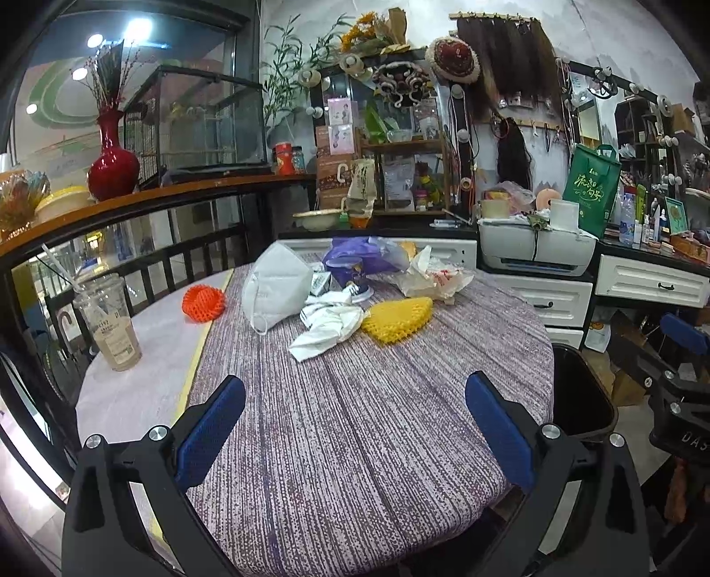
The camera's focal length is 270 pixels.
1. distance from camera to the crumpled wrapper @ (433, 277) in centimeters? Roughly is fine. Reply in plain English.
The crumpled wrapper @ (433, 277) sits 38 centimetres from the camera.
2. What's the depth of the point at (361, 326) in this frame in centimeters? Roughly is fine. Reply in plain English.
In this image, the depth of the point at (361, 326) is roughly 35 centimetres.
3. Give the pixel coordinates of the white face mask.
(275, 286)
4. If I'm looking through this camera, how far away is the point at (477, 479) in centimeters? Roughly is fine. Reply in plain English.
Along the camera's viewing axis, the point at (477, 479) is 14 centimetres out.
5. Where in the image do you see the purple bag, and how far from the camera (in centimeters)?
(373, 252), 41 centimetres
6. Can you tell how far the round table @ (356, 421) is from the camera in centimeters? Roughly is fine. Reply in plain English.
The round table @ (356, 421) appears at a camera distance of 21 centimetres.
